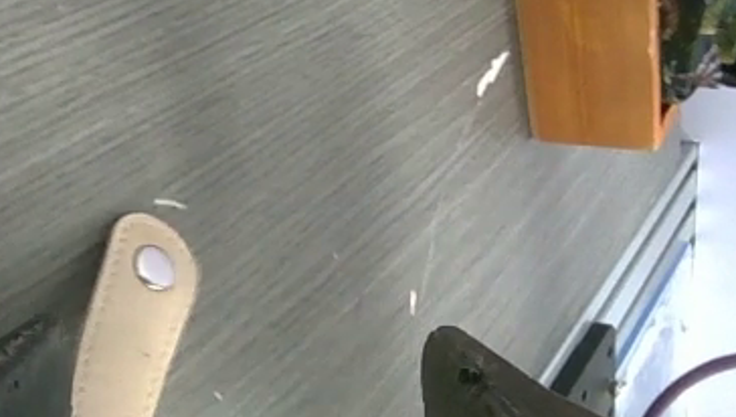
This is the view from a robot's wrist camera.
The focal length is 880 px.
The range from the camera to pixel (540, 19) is 329 mm.
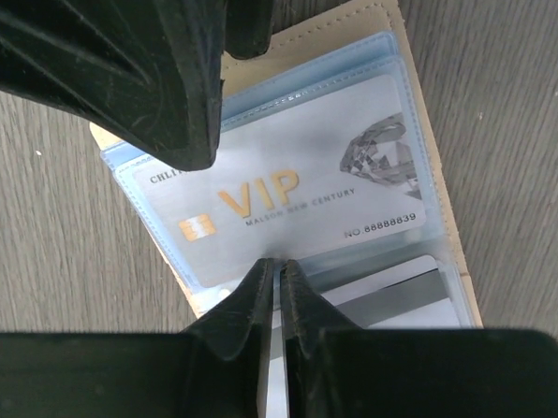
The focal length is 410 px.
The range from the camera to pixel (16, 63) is 73 mm.
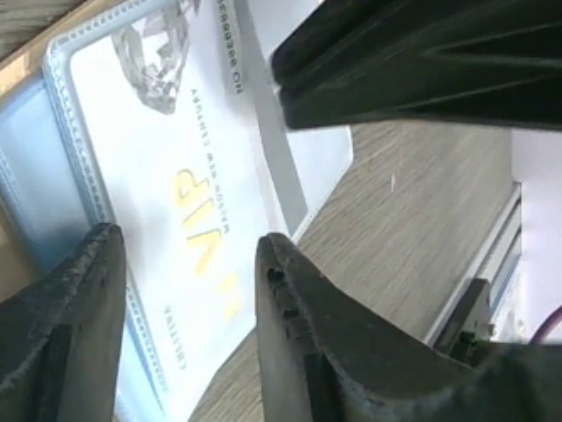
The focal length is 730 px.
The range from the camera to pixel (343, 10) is 160 mm.
